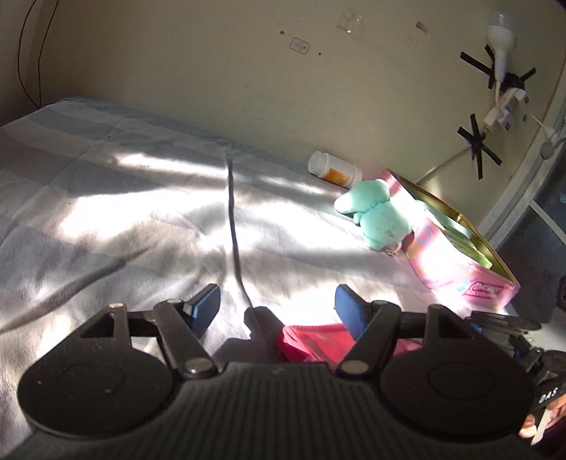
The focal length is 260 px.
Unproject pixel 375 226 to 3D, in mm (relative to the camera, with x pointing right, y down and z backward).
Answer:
(136, 0, -343)

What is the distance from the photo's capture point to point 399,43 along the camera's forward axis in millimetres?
374

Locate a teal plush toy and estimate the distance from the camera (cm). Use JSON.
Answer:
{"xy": [379, 216], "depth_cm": 34.4}

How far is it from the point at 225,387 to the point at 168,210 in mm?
219

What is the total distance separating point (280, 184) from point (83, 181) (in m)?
0.271

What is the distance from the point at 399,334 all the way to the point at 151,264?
17.4 cm

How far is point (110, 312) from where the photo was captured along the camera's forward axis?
81 millimetres

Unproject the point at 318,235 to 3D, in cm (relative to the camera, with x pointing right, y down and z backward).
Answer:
(5.2, 1.0, -31.9)

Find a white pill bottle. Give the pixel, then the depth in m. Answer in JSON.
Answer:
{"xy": [334, 170], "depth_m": 0.484}

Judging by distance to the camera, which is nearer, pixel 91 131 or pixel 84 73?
pixel 91 131

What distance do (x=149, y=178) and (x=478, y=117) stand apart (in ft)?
2.304

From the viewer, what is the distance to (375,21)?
34.9 cm

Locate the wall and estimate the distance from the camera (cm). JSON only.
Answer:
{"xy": [212, 71], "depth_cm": 40.0}

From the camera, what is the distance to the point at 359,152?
52.0 centimetres

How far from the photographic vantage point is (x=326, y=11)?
0.341 meters

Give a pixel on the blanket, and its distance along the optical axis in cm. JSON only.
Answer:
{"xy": [124, 212], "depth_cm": 21.2}

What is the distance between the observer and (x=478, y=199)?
24.39 inches

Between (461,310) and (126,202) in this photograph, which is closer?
(126,202)

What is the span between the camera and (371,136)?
49.9cm

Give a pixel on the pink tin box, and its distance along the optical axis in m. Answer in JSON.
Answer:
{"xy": [456, 262], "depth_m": 0.302}

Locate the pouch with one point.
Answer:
(311, 340)

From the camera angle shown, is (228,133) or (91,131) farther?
(228,133)

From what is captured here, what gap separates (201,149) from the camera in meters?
0.383
